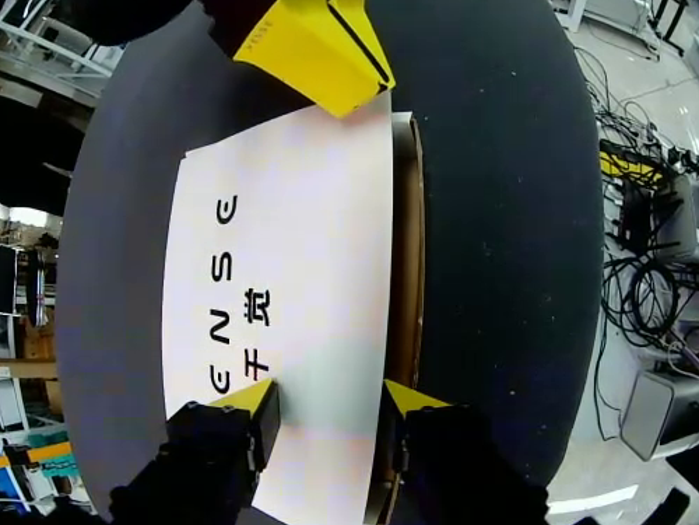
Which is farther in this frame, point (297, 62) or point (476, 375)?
point (476, 375)

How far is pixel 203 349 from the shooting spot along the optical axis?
0.124m

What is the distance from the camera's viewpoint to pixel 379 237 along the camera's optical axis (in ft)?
0.302

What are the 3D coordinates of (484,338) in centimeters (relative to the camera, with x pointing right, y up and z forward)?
(6.8, -3.7, 13.3)

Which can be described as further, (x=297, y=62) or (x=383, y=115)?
(x=383, y=115)

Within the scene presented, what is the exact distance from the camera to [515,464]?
0.116 m

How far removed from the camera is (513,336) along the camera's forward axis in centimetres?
12.8

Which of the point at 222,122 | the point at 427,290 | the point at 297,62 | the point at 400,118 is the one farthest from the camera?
the point at 222,122

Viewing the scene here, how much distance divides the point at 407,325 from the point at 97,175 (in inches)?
16.98

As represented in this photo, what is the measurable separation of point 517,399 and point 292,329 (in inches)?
4.70

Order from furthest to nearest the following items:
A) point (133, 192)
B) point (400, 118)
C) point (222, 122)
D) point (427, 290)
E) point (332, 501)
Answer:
point (133, 192) > point (222, 122) > point (427, 290) > point (400, 118) > point (332, 501)

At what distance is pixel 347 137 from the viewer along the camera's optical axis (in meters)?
0.101

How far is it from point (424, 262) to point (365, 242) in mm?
60

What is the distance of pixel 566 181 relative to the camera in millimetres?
126

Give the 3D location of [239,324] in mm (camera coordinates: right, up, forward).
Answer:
(-45, -25, 114)

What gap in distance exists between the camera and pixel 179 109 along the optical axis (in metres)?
0.228

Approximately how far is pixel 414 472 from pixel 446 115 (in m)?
0.170

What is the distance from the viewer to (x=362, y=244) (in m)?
0.094

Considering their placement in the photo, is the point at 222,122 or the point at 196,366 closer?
the point at 196,366

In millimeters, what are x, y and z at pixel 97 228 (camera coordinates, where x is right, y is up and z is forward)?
(-308, 46, 264)

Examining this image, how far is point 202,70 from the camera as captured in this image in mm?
226

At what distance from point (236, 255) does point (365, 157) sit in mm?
66

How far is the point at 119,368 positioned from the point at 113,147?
0.279 m
